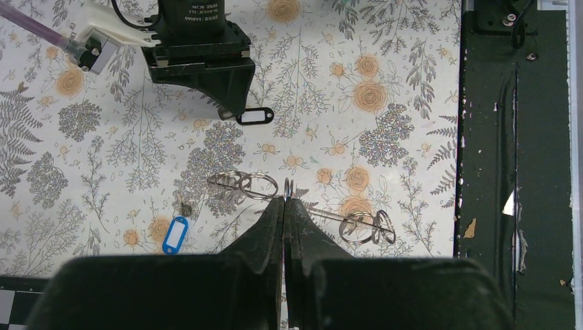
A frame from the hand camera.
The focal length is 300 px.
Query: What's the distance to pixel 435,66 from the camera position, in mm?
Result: 372
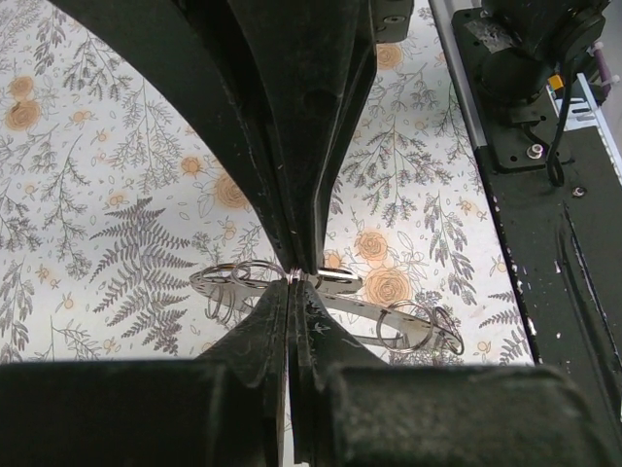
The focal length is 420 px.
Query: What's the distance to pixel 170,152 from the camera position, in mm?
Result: 427
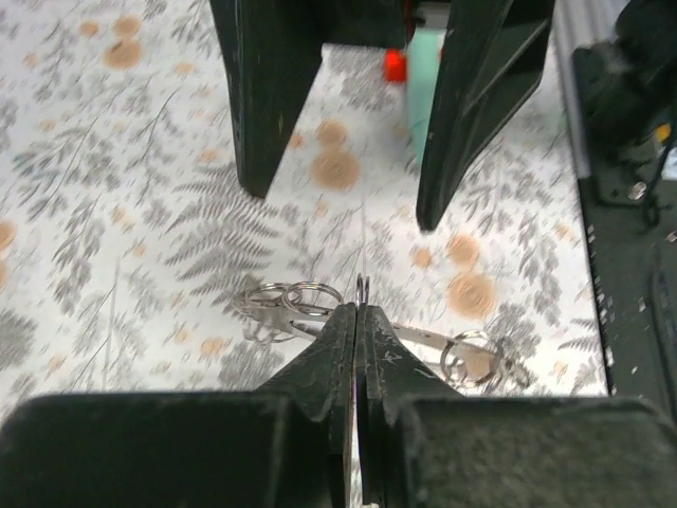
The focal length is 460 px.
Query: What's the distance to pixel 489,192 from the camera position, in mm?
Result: 426
